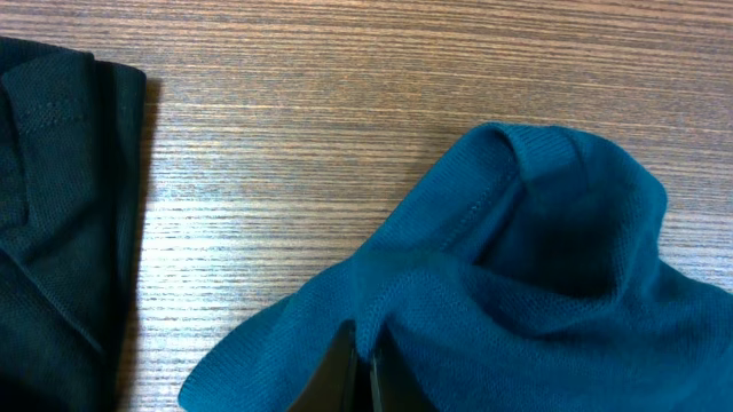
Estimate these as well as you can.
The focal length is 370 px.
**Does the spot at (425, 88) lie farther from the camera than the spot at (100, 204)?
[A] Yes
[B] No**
A

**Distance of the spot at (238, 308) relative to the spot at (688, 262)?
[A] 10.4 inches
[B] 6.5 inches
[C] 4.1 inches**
B

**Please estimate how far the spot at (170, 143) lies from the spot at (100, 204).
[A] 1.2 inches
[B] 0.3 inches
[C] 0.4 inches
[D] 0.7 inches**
A

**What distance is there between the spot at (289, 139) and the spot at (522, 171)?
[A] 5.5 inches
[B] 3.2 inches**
B

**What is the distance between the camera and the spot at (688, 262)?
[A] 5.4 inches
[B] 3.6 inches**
A

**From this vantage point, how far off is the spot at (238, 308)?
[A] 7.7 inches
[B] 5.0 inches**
B

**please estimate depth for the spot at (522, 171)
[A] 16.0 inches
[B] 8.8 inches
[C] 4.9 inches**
C

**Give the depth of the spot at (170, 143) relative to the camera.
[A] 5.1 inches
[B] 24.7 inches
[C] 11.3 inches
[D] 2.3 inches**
A

